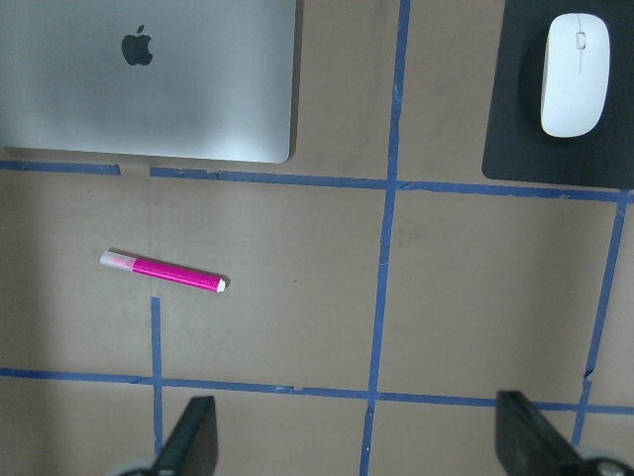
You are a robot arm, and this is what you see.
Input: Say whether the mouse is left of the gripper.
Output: No
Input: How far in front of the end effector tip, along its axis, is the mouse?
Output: About 27.9 centimetres
